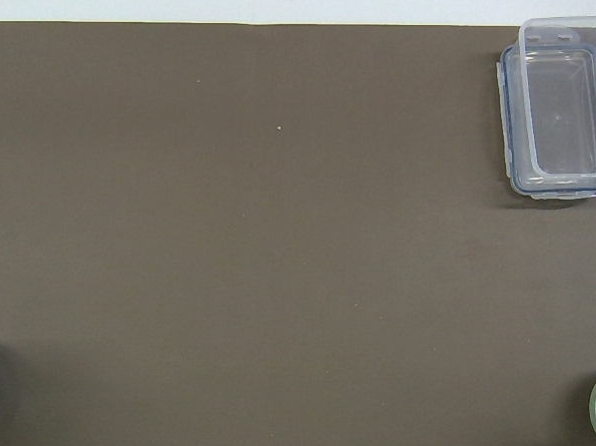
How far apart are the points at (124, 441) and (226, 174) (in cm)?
36.2
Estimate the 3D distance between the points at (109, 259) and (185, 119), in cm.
20.8
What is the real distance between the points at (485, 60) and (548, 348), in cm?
38.2
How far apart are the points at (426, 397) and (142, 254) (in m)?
0.399
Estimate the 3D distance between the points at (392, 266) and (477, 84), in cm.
26.6
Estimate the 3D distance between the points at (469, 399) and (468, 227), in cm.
21.8
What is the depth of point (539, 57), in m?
0.889
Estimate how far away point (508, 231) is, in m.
0.872
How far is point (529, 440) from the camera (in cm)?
84.2
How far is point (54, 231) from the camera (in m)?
0.874
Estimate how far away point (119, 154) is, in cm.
88.3
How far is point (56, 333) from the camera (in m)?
0.854
